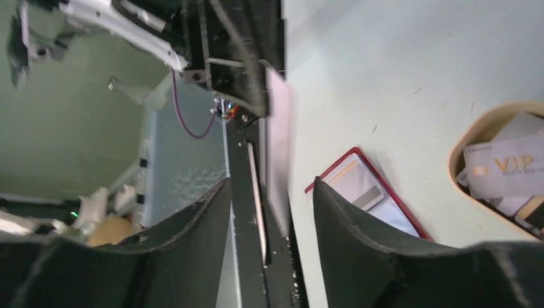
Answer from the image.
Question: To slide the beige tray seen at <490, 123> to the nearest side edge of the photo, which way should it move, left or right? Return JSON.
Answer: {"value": "right"}

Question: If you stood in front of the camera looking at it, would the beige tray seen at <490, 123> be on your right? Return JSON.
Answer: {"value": "no"}

